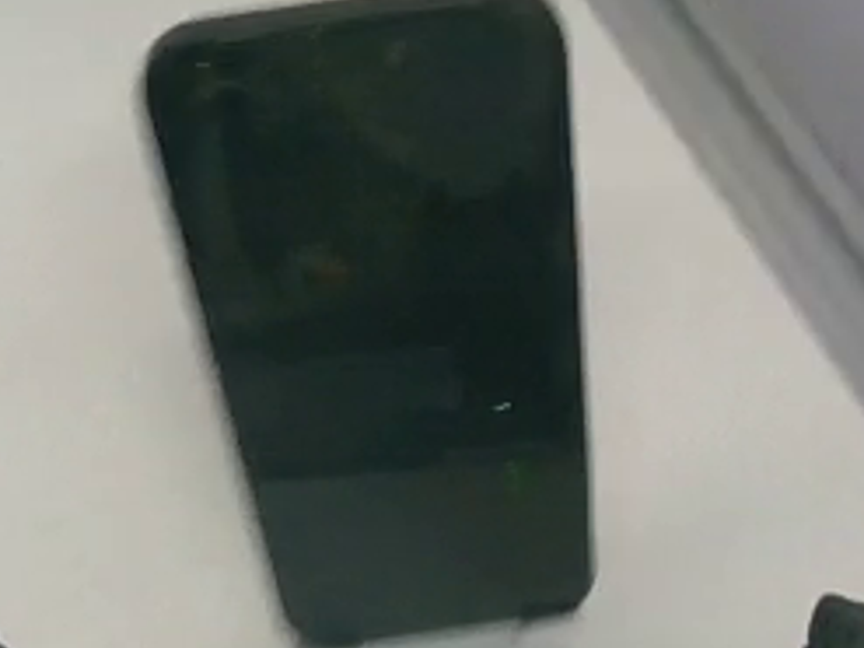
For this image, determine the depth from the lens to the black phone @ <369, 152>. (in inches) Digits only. 9.1
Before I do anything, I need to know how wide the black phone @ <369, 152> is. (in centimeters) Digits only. 7.1
